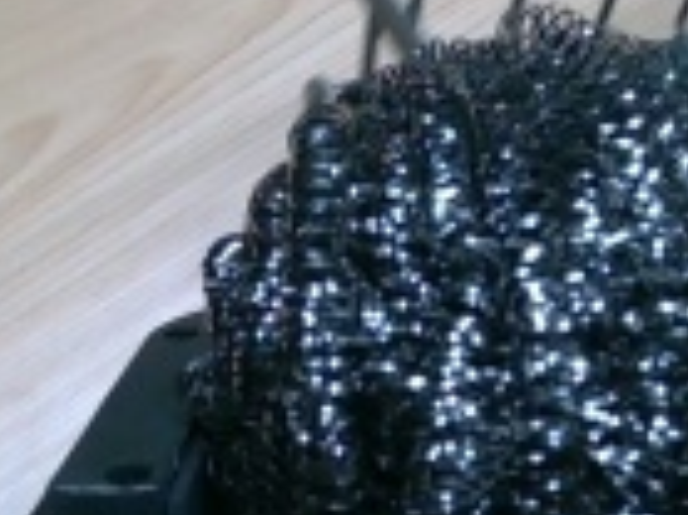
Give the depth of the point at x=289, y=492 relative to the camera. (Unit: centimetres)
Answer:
About 7.3cm.
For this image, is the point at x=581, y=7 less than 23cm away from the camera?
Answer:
no
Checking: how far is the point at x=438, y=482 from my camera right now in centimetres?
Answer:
Depth: 6.9cm.
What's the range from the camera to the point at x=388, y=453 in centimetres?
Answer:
7.1cm, roughly.
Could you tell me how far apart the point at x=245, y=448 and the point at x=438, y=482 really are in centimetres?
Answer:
Roughly 1.6cm in a straight line.
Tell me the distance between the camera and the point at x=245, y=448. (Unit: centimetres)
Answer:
The camera is 7.7cm from the point at x=245, y=448.
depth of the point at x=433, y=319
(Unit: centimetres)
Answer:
Somewhere near 7.3cm.
